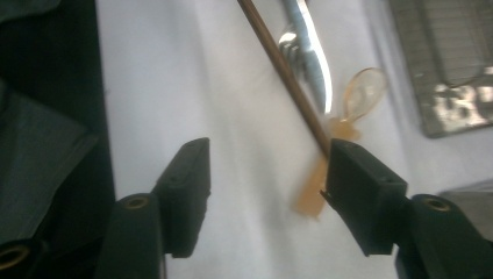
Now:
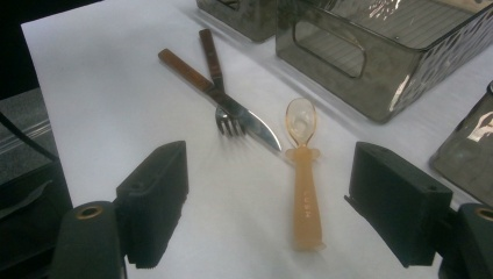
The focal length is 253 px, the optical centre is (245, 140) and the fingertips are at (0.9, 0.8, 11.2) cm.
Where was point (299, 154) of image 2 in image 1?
[341, 128]
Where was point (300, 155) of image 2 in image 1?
[341, 130]
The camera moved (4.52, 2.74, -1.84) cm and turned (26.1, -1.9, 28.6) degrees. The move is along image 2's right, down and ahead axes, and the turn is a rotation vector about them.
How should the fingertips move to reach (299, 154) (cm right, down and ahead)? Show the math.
Same point in image 1: (341, 128)
Lens distortion: small
Without the rotation = (341, 128) rotated by (-26.1, 1.9, -28.6) degrees = (365, 193)
Shift in x = 365 − 299 = 66 px
Pixels from centre = 365 − 245 = 120 px
Depth = (focal length × move right − pixels from centre × move ahead) ÷ shift = (253 × 4.52 − 120 × (-1.84)) ÷ 66 = (1143.56 − (-220.8)) ÷ 66 = 1364.36 ÷ 66 = 20.7 cm
Right of the camera = (x − centre x) × depth ÷ focal length = (299 − 245) × 20.7 ÷ 253 = 4.4 cm
Down from the camera = (y − centre y) × depth ÷ focal length = (154 − 140) × 20.7 ÷ 253 = 1.1 cm
From the fingertips = (right, down, depth) − fingertips = (4.4, 1.1, 20.7) − (0.9, 0.8, 11.2) = (3.5, 0.3, 9.5) cm
Between the fingers? no
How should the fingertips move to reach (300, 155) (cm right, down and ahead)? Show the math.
Same point in image 1: (341, 130)
Lens distortion: small
Without the rotation = (341, 130) rotated by (-26.1, 1.9, -28.6) degrees = (367, 195)
Shift in x = 367 − 300 = 67 px
Pixels from centre = 367 − 245 = 122 px
Depth = (focal length × move right − pixels from centre × move ahead) ÷ shift = (253 × 4.52 − 122 × (-1.84)) ÷ 67 = (1143.56 − (-224.48)) ÷ 67 = 1368.04 ÷ 67 = 20.4 cm
Right of the camera = (x − centre x) × depth ÷ focal length = (300 − 245) × 20.4 ÷ 253 = 4.4 cm
Down from the camera = (y − centre y) × depth ÷ focal length = (155 − 140) × 20.4 ÷ 253 = 1.2 cm
From the fingertips = (right, down, depth) − fingertips = (4.4, 1.2, 20.4) − (0.9, 0.8, 11.2) = (3.5, 0.4, 9.2) cm
Between the fingers? no
